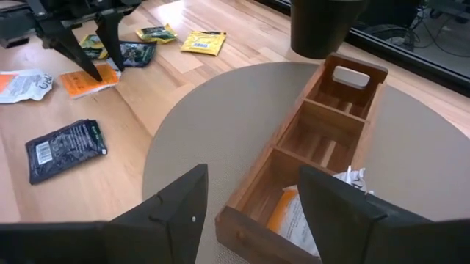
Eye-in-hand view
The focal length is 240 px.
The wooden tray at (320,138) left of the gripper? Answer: no
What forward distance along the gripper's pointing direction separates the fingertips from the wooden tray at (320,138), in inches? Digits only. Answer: 6.2
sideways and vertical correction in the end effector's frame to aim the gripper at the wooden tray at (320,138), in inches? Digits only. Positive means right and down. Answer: [3.5, 1.8]
